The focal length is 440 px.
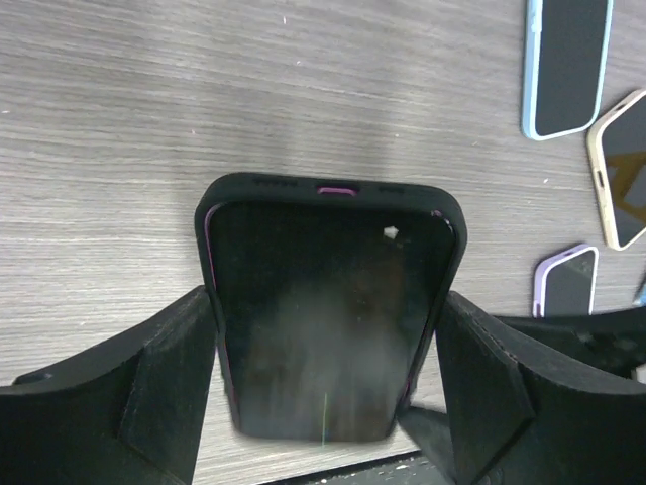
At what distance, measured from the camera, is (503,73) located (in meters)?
0.330

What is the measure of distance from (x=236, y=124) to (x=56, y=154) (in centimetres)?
10.0

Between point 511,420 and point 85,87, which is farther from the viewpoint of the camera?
point 85,87

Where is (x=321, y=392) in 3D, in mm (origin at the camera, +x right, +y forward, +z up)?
(0, 170, -59)

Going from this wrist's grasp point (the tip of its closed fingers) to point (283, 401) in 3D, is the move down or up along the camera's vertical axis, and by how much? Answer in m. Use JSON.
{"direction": "down", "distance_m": 0.046}

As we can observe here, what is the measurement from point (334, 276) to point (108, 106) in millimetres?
186

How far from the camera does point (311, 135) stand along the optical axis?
290 millimetres

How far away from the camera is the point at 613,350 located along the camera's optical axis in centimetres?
19.6

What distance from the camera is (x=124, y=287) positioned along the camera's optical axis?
0.916ft

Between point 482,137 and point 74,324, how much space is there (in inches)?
12.67

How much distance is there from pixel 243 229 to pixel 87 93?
0.578 ft

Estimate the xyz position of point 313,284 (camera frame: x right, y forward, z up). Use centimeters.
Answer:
(-0.3, 13.0, -1.2)

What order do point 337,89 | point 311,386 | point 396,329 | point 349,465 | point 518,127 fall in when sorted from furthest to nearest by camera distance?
point 349,465
point 518,127
point 337,89
point 311,386
point 396,329

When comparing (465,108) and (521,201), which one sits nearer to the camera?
(465,108)

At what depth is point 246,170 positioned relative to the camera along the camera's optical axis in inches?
11.11

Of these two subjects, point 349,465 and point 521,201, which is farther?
point 349,465

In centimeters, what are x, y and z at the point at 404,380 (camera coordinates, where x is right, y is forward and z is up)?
(3.0, 16.1, -5.1)

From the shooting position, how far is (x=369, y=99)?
0.973 feet

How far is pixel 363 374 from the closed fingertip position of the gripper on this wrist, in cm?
3.5

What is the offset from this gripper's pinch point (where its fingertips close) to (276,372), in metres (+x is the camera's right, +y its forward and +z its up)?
(-0.018, 0.014, -0.030)

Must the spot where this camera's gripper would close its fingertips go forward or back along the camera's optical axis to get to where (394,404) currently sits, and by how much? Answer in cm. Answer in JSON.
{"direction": "forward", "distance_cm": 2.3}

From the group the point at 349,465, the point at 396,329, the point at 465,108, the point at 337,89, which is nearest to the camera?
the point at 396,329

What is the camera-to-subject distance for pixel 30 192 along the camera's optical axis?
24.1cm

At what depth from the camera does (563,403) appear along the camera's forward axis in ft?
0.205

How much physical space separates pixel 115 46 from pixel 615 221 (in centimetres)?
46.0

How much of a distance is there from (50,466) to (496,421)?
7.9 centimetres

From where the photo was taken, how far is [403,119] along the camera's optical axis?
1.023ft
